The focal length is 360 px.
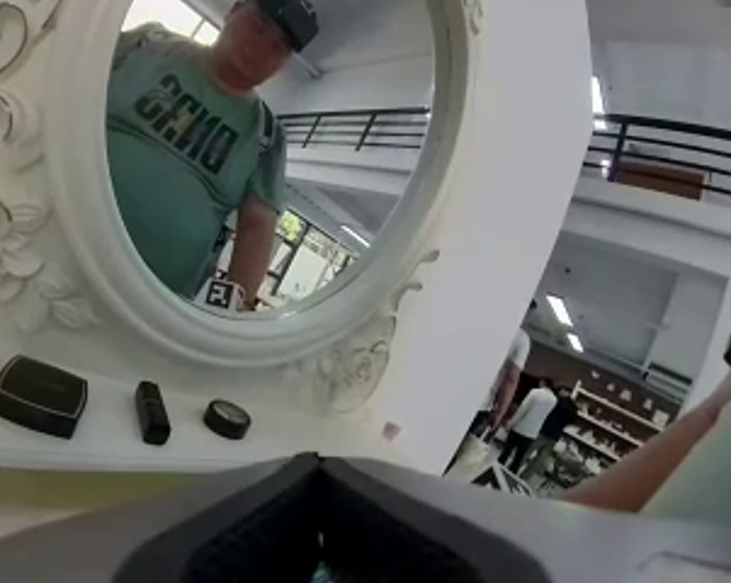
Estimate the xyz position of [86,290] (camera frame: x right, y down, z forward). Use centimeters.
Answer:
(-23.9, 0.0, 26.0)

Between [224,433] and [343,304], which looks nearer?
[224,433]

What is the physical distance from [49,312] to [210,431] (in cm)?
19.5

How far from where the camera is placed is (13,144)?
184 mm

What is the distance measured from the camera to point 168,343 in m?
0.327

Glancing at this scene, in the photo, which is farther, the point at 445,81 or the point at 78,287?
the point at 445,81

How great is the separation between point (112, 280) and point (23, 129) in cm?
14.3

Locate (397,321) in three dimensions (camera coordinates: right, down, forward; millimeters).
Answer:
(51, 49, 594)

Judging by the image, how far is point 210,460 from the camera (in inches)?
11.70

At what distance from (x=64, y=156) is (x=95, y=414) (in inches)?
8.33

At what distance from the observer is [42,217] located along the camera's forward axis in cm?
21.7

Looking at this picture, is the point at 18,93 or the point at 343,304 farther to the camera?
the point at 343,304

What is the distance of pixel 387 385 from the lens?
634 mm

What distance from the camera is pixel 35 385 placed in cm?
19.8

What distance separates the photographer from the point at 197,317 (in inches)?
13.59

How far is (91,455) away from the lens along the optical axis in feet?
0.668

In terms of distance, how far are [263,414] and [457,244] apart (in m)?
0.437

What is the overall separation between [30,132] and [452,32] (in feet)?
1.904

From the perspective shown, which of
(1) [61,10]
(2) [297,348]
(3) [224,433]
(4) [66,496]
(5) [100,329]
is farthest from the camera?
(2) [297,348]

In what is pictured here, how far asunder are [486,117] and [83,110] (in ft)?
2.006

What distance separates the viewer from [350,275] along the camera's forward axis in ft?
1.733

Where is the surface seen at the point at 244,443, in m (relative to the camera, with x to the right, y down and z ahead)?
(-0.126, 0.165, 0.362)

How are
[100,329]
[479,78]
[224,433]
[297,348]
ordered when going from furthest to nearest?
[479,78]
[297,348]
[224,433]
[100,329]
